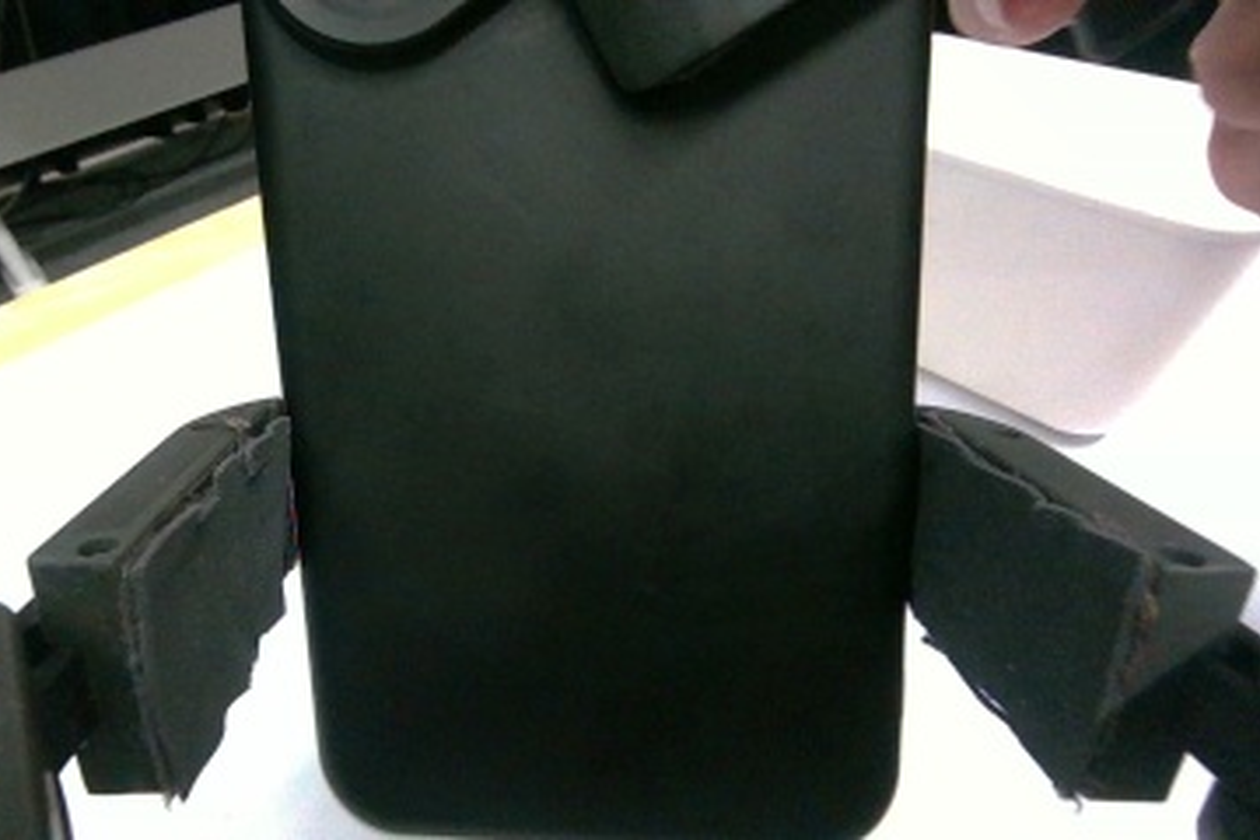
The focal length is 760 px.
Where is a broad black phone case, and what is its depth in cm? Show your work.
Pixel: (589, 222)
Edge pixels: (292, 418), (911, 418)
Span in the image = 911 - 292 = 619 px
Physical span ≈ 7.0 cm
Depth = focal length * physical span / span in the image = 760 * 7.0 / 619 = 8.6 cm
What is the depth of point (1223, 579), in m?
0.06
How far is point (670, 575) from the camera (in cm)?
8.6
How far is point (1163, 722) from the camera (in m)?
0.07
